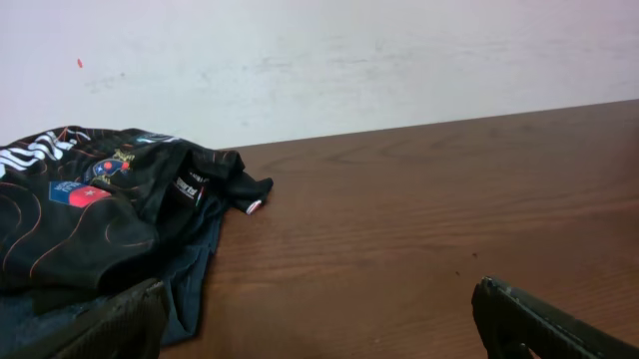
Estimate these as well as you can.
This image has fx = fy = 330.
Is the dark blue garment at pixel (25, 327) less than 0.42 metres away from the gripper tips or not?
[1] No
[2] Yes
[2]

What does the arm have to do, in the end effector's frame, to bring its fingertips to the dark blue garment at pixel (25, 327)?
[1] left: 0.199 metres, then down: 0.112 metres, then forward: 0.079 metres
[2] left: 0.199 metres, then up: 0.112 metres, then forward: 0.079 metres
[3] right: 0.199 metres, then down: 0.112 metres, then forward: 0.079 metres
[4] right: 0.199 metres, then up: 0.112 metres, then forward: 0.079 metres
[1]

